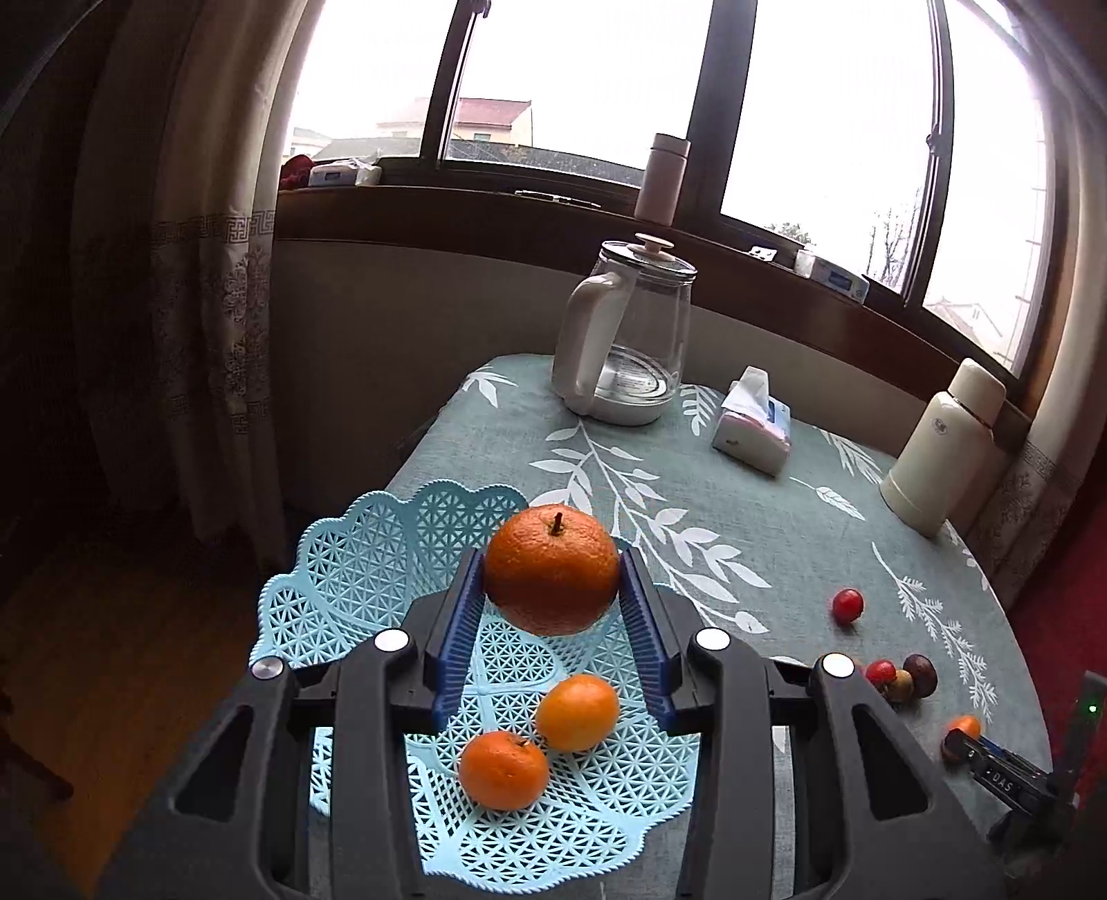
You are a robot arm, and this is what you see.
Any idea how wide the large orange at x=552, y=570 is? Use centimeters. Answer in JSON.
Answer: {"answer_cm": 3.7}
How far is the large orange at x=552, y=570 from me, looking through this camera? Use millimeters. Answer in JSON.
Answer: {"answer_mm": 105}
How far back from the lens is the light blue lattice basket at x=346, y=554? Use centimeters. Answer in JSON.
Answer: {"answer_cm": 20.0}
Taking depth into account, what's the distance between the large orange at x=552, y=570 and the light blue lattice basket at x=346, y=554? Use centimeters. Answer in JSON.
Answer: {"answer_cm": 14.4}
